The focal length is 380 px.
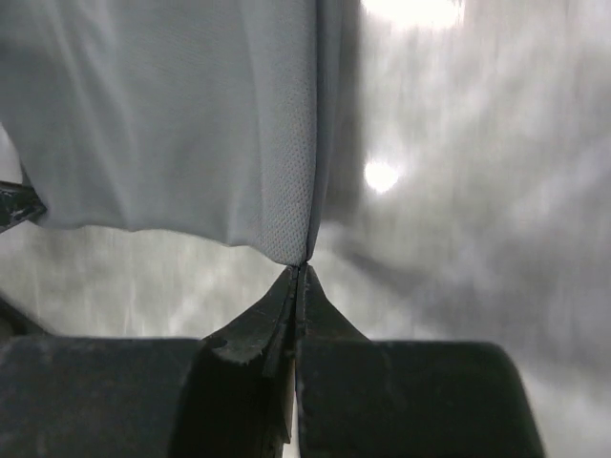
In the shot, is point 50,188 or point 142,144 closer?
point 142,144

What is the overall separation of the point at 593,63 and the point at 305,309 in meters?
0.110

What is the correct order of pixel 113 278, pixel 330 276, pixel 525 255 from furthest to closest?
pixel 113 278, pixel 330 276, pixel 525 255

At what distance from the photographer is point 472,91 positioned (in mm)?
125

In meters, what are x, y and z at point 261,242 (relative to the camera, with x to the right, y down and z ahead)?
(-0.020, 0.006, 0.147)

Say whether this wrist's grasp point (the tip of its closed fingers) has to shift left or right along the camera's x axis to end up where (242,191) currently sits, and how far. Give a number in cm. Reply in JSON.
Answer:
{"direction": "left", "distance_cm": 2.8}

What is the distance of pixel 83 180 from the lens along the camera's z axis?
0.215 m

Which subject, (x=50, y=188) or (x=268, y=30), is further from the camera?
(x=50, y=188)

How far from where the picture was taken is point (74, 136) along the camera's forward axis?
0.695 ft

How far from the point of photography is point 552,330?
0.456 feet

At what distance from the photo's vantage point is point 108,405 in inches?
1.19

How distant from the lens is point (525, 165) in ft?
0.412

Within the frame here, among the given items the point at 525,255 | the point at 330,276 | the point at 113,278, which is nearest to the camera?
the point at 525,255

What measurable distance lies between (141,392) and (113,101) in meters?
0.201

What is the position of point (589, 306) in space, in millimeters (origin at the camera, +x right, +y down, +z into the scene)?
(97, 28, 131)

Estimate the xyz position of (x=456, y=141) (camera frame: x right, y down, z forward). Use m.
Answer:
(0.051, -0.030, 0.133)

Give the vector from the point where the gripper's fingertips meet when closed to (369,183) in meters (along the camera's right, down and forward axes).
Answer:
(0.028, -0.036, 0.003)

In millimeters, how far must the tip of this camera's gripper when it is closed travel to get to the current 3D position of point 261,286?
53

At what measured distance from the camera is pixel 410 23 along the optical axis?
12.7cm

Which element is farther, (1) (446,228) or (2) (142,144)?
(2) (142,144)

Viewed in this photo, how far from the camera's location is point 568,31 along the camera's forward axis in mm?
110

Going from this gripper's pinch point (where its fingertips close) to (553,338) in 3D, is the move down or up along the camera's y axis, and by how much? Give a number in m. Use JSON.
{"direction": "down", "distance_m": 0.023}

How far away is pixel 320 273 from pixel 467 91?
0.321ft

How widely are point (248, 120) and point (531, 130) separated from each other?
4.32 inches

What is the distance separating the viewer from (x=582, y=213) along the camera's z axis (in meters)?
0.123

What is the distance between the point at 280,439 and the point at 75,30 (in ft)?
0.702

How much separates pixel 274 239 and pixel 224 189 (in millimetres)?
54
